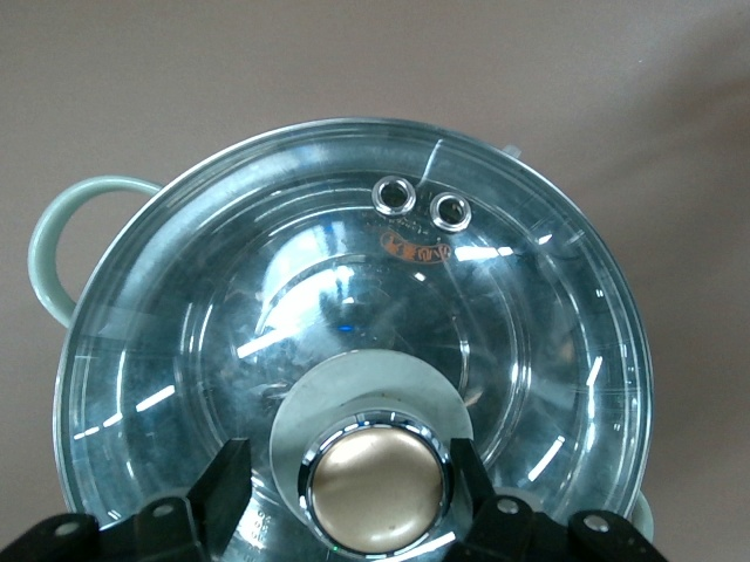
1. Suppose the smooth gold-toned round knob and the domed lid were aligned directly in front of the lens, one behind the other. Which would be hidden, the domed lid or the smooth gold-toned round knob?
The domed lid.
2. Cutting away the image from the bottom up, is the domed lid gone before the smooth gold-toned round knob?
No.
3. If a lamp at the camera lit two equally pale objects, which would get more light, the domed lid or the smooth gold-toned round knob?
The smooth gold-toned round knob.
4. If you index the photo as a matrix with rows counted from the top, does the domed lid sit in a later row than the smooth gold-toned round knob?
No.
